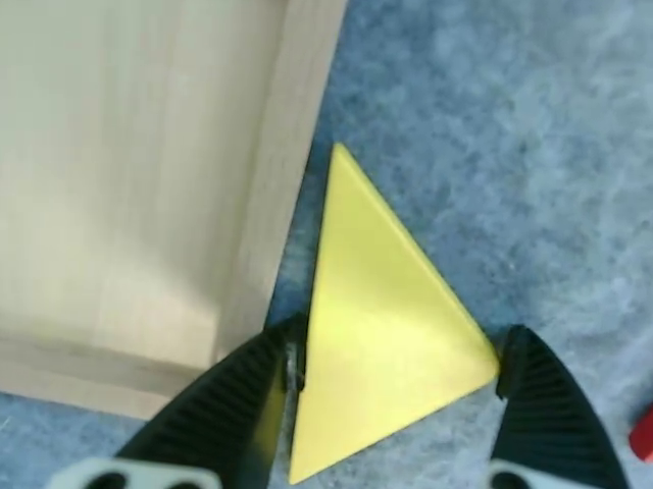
Operator: If I'm looking through this camera, how far away is pixel 112,50? Measure in cm. Reply in plain English.
Robot: The camera is separated from pixel 112,50 by 9.0cm.
Operator: Between pixel 112,50 and the yellow triangle @ 377,326, what's the distance? Measure in cm. Reply in plain English.
Robot: In the real scene, pixel 112,50 and the yellow triangle @ 377,326 are separated by 8.1cm, point to point.
Operator: Please verify whether the lens is less than 8cm from the yellow triangle @ 377,326. True or false?
Robot: false
Operator: Which sits closer to the camera, pixel 257,28 or pixel 625,387, in this frame? Reply in plain English.
Robot: Of pixel 257,28 and pixel 625,387, nearest the camera position is pixel 257,28.
Operator: please estimate depth for pixel 583,30
Measure in cm. Reply in plain English.
Robot: Pixel 583,30 has a depth from the camera of 8.7cm.
Operator: Range to pixel 631,186? Measure in cm. Reply in plain English.
Robot: Along the camera's viewing axis, pixel 631,186 is 10.0cm out.
Operator: Please report the distance between the lens and pixel 241,239. Measure in cm. Reply in plain English.
Robot: The depth of pixel 241,239 is 9.9cm.
